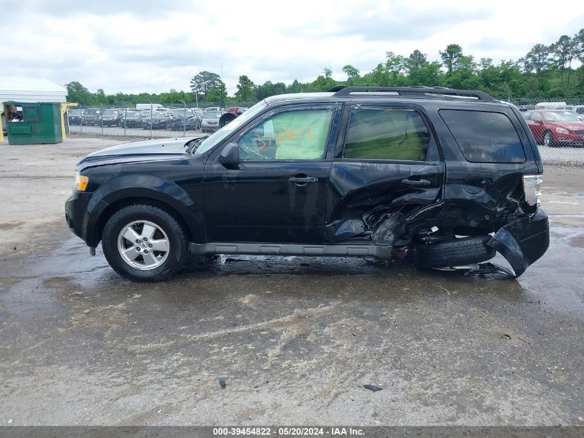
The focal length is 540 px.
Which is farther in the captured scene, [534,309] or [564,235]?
[564,235]

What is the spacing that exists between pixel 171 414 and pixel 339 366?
120 centimetres

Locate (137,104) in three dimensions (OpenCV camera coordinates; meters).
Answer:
(-12.77, -9.45, 44.84)

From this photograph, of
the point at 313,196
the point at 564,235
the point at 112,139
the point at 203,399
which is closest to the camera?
the point at 203,399

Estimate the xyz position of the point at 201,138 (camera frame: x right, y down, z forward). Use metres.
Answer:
(-1.09, -0.97, 6.52)

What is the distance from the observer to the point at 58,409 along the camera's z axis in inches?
127

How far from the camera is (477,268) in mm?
5828

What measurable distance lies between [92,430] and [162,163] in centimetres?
275

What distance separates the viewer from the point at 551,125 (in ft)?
63.8

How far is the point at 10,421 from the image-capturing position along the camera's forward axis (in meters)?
3.11

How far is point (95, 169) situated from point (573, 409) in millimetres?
4448

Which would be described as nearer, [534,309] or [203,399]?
[203,399]

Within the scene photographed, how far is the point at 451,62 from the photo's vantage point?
4375 cm

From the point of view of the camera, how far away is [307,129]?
5258mm

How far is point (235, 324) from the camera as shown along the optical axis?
4.40 metres

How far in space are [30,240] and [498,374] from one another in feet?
19.0

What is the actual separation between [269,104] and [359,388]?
301cm

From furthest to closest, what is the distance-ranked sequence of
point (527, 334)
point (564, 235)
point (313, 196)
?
point (564, 235) → point (313, 196) → point (527, 334)

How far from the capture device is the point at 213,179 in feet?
16.9

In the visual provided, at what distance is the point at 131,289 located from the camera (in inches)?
204

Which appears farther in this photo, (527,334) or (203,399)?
(527,334)

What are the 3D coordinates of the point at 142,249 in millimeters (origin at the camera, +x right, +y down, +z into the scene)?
(-1451, 296, 5262)

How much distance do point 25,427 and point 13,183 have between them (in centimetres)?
980
